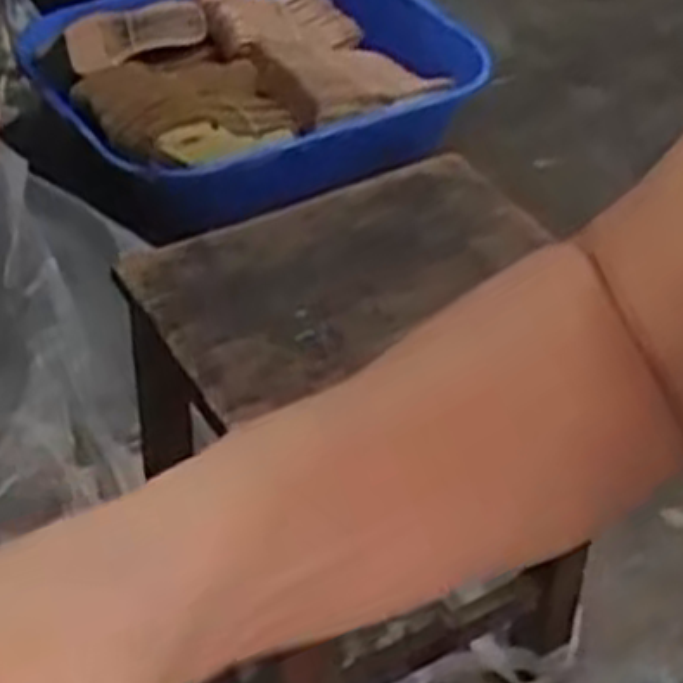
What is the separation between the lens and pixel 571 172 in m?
1.79

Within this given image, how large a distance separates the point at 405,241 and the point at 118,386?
0.54m

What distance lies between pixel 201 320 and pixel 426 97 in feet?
2.93

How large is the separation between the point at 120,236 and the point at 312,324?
2.125 ft

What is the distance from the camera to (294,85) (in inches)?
67.97

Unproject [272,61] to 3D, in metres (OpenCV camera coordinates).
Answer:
(-0.098, -0.400, 1.727)

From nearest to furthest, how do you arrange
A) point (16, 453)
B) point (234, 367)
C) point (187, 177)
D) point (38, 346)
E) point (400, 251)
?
point (234, 367)
point (400, 251)
point (16, 453)
point (38, 346)
point (187, 177)

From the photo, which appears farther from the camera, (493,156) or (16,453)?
(493,156)

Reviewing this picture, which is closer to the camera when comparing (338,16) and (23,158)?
(23,158)

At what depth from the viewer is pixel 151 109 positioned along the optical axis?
1.57m

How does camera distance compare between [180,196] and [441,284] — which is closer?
[441,284]

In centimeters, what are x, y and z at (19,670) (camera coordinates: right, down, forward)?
(-5.6, 5.7, 21.5)

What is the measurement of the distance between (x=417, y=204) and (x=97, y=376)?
530mm

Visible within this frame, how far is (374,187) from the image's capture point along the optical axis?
1.00 metres

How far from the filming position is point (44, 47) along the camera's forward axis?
1.60 m

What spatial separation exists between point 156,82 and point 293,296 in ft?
2.69

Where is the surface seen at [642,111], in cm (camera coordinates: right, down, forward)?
(45.1, -34.5, 184.9)

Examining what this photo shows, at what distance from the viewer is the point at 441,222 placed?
38.84 inches

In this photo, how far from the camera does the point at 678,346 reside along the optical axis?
362 millimetres

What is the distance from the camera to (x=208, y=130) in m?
1.53

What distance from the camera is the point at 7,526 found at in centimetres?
111.9

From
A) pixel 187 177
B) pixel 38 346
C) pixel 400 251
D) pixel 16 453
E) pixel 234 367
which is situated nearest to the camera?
pixel 234 367
